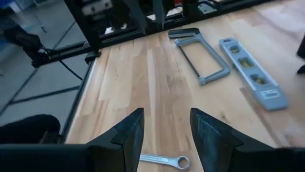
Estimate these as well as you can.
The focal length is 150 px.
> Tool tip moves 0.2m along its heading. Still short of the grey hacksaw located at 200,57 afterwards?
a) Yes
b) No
a
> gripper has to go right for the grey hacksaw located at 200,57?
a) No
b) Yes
b
